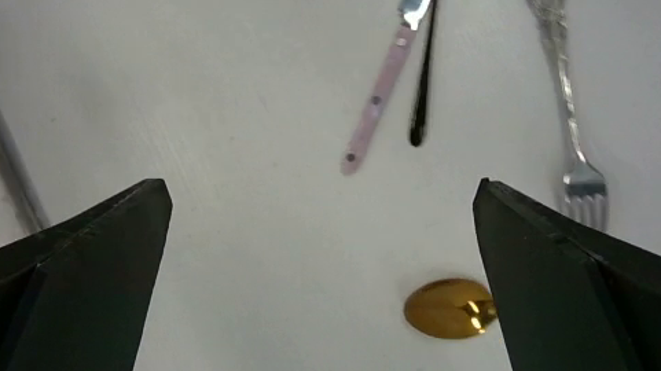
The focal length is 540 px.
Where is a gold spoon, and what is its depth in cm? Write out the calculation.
Pixel: (447, 308)
Opposite edges: (444, 278), (454, 338)
Size in pixels = √((454 − 444)² + (338 − 278)²) = 61 px
True size ≈ 4.1 cm
Depth = focal length × true size ÷ size in pixels = 540 × 4.1 ÷ 61 = 36.3 cm
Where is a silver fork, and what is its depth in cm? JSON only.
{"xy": [566, 105], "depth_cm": 37.9}
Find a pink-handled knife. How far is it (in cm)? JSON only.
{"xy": [390, 70], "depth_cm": 40.0}
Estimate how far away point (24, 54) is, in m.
0.455
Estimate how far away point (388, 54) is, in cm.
40.1
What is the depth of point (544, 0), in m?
0.384
